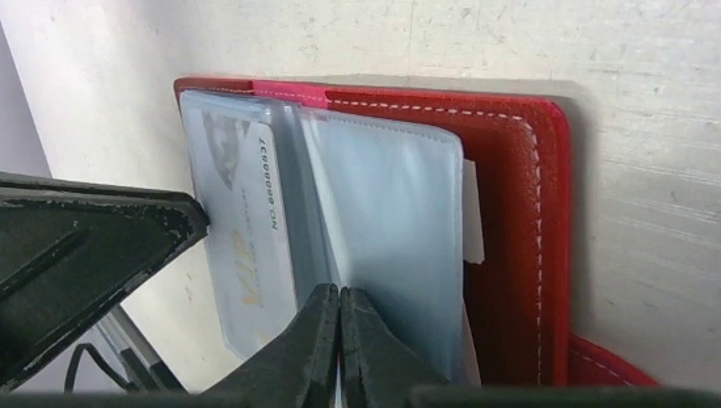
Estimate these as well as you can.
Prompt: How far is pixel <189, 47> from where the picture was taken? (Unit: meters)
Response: 0.195

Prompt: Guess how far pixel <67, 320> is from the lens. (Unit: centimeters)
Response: 17.5

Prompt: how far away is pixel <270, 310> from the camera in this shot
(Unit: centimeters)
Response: 17.3

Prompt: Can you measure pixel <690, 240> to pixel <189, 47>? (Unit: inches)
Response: 6.6

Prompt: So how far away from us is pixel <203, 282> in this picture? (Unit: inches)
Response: 10.6

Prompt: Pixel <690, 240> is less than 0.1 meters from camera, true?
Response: Yes.

